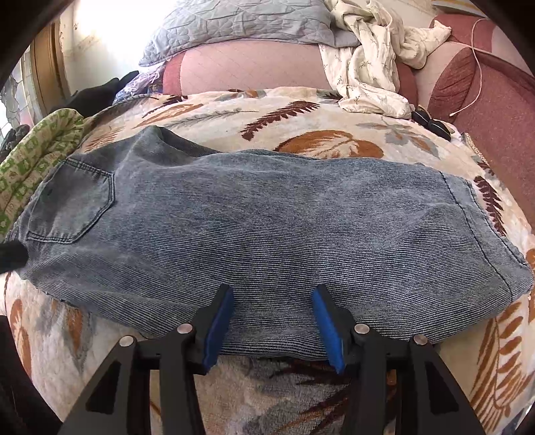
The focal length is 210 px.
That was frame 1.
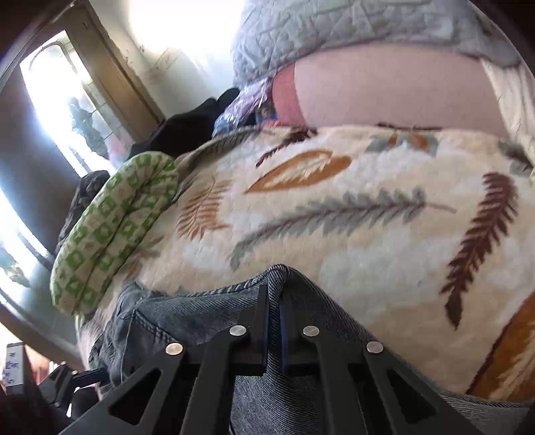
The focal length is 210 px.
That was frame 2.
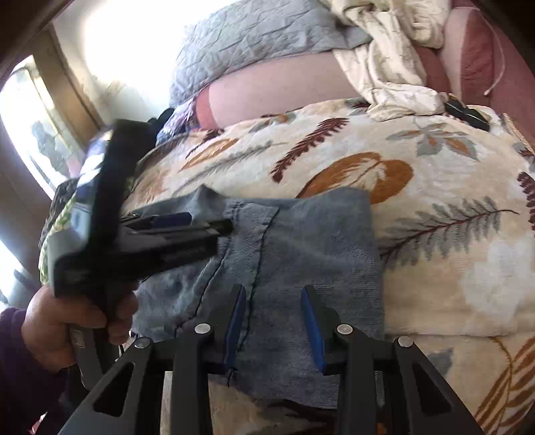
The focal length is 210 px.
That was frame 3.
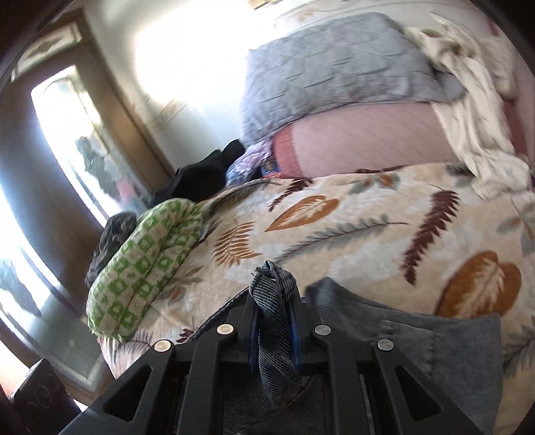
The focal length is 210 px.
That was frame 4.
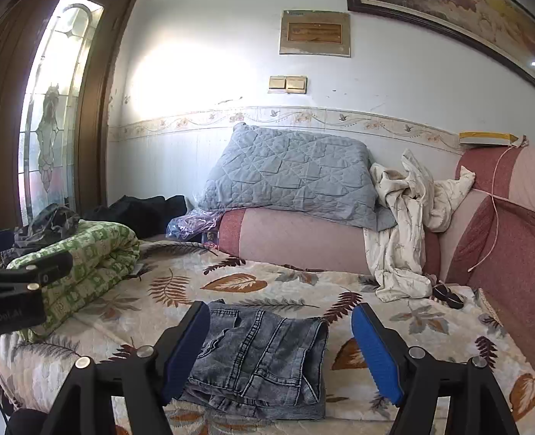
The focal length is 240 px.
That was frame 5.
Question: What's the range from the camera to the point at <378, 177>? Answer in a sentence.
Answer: The distance from the camera to the point at <378, 177> comes out to 74cm.

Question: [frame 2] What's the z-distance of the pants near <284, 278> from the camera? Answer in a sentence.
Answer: In camera coordinates, the pants near <284, 278> have a depth of 14cm.

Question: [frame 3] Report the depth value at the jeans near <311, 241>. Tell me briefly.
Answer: Measured from the camera, the jeans near <311, 241> are 18cm away.

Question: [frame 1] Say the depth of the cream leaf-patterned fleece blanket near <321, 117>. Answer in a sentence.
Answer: The distance from the camera to the cream leaf-patterned fleece blanket near <321, 117> is 32cm.

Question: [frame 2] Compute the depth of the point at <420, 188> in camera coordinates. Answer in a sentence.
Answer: The point at <420, 188> has a depth from the camera of 19cm.

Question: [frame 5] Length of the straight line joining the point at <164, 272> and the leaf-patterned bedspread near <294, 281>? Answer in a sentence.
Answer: Going straight from the point at <164, 272> to the leaf-patterned bedspread near <294, 281> covers 39cm.

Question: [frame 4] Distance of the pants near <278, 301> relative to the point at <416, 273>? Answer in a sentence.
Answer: In the real scene, the point at <416, 273> and the pants near <278, 301> are separated by 24cm, point to point.

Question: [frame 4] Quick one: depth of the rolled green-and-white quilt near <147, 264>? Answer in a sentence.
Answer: Looking through the camera, the rolled green-and-white quilt near <147, 264> is about 47cm away.

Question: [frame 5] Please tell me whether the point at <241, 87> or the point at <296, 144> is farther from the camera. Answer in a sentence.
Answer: Of the point at <241, 87> and the point at <296, 144>, the one farther from the camera is the point at <241, 87>.

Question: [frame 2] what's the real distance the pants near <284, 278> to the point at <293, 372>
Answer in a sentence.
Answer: Going straight from the pants near <284, 278> to the point at <293, 372> covers 8cm.

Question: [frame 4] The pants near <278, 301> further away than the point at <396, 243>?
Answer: no

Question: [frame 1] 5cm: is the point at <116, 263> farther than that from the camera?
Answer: yes

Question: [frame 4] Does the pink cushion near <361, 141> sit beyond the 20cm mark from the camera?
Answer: yes

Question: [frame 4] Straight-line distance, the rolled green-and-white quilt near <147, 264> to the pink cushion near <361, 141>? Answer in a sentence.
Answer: The direct distance between the rolled green-and-white quilt near <147, 264> and the pink cushion near <361, 141> works out to 63cm.

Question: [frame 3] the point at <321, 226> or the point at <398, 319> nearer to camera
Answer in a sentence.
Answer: Between the point at <321, 226> and the point at <398, 319>, the lens is nearest to the point at <398, 319>.

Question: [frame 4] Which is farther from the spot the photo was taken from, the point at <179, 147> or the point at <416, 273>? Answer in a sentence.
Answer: Of the point at <179, 147> and the point at <416, 273>, the one with the larger depth is the point at <179, 147>.

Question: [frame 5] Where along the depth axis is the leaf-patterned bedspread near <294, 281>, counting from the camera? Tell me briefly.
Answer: The leaf-patterned bedspread near <294, 281> is at a depth of 66cm.

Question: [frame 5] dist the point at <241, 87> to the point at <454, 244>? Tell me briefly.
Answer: The point at <241, 87> and the point at <454, 244> are 111cm apart.

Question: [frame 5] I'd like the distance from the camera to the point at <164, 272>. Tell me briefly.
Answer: The point at <164, 272> appears at a camera distance of 64cm.

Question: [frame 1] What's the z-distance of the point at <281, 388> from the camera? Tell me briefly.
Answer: Measured from the camera, the point at <281, 388> is 9cm away.

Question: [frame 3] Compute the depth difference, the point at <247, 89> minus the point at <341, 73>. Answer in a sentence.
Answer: Along the optical axis, the point at <247, 89> is offset behind the point at <341, 73> by 11cm.

